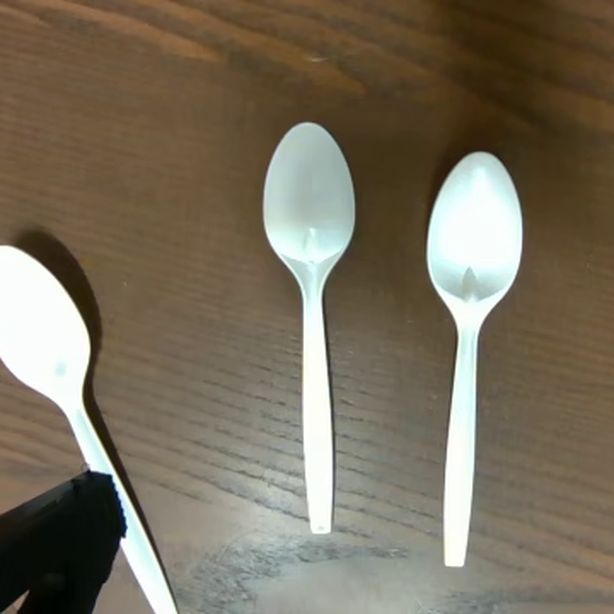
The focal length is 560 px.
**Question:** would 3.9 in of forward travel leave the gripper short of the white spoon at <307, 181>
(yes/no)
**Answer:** yes

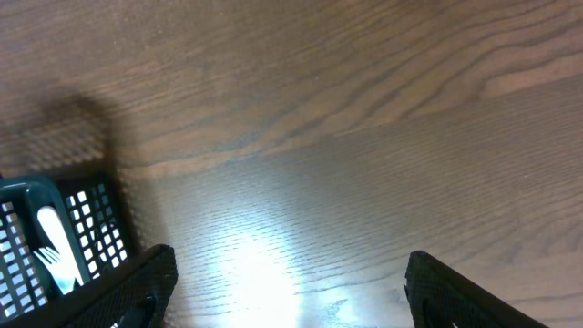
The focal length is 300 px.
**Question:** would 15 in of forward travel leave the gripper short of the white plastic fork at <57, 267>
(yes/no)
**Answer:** no

